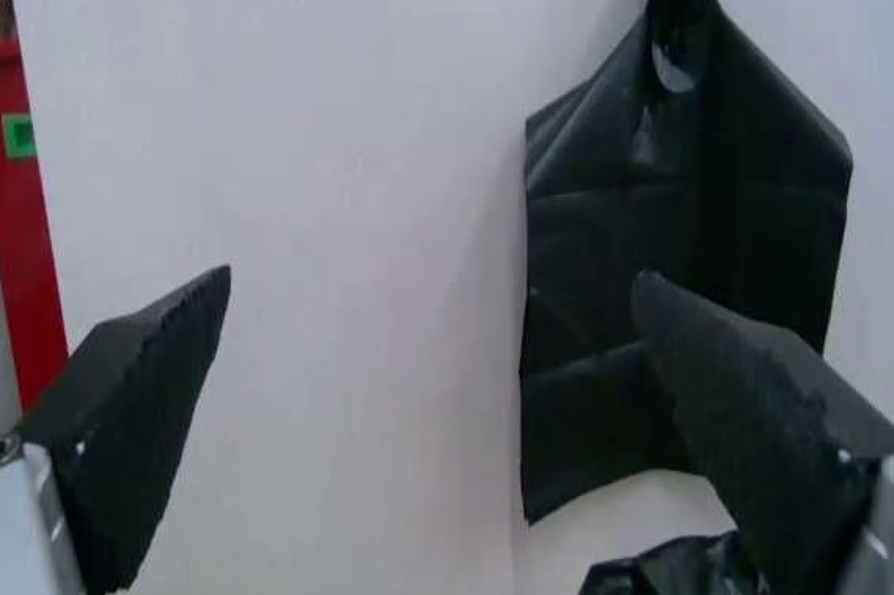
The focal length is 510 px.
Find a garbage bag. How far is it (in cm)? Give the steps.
Pixel: (685, 164)
Edges: (529, 211), (844, 218)
Span in pixels = sqrt((844 - 529)**2 + (218 - 211)**2) = 315 px
Real span ~ 28.6 cm
Distance from the camera = focal length * real span / span in pixels = 510 * 28.6 / 315 = 46.3 cm
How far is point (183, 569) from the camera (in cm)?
57.4
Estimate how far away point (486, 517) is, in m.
0.56
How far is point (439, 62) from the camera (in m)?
0.47
